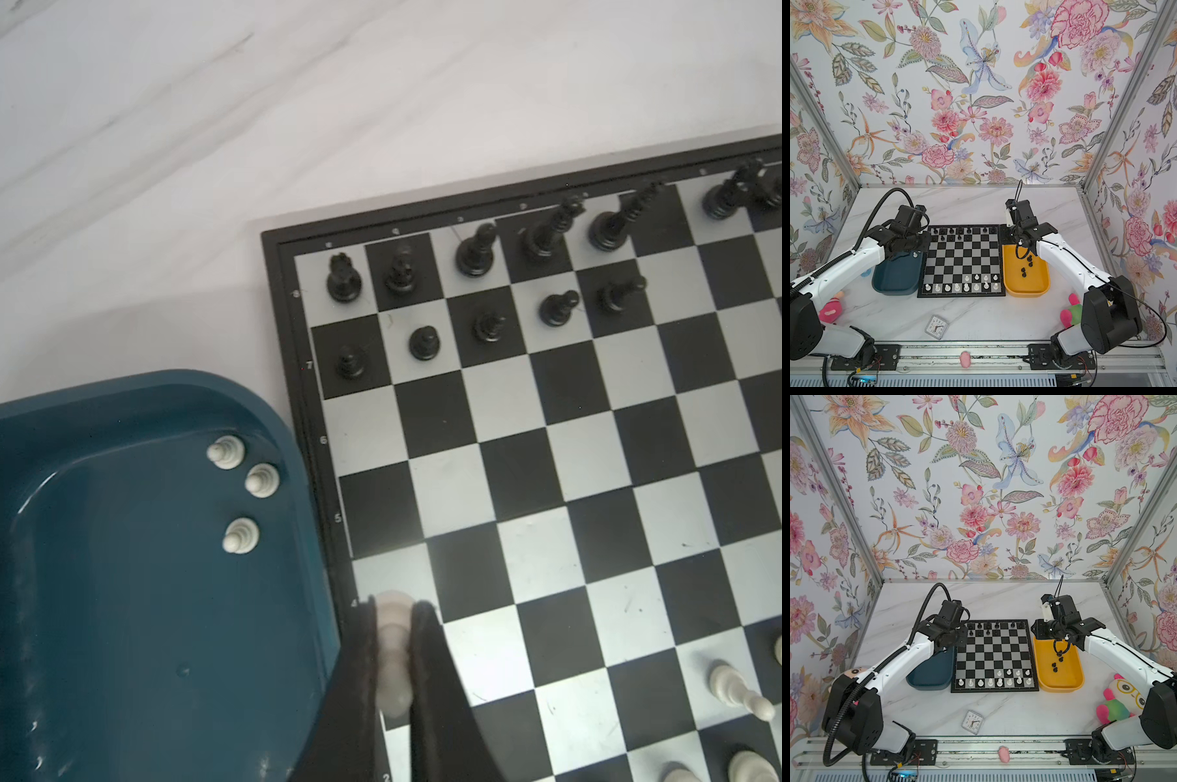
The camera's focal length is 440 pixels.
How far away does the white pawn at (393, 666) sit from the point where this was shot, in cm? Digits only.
8.2
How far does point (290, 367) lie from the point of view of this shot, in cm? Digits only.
21.9
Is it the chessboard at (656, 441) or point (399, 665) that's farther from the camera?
chessboard at (656, 441)
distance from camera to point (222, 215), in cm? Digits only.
24.9
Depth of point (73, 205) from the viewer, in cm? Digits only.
24.5
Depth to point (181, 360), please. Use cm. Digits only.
23.7
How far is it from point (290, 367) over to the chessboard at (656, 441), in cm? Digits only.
18.8
